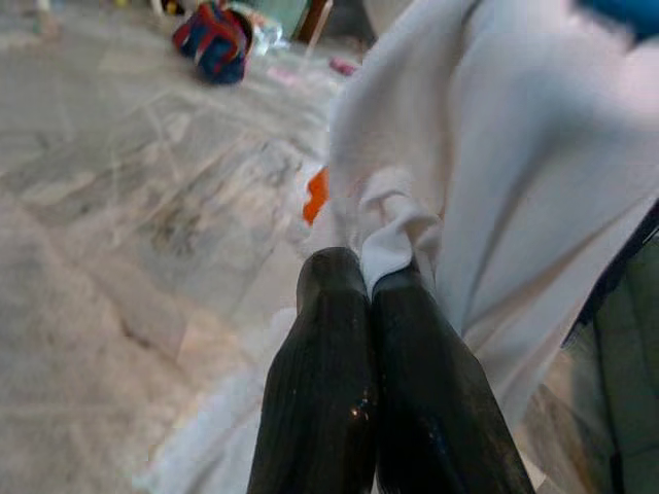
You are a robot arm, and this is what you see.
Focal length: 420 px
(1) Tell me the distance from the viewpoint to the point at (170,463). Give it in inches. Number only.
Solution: 28.8
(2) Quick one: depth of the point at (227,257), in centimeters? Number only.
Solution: 109.7
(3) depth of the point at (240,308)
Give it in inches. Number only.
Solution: 39.7
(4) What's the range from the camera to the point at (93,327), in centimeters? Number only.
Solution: 83.3
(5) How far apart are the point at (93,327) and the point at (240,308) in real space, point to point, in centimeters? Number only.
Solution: 31.3
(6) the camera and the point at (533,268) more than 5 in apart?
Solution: No.
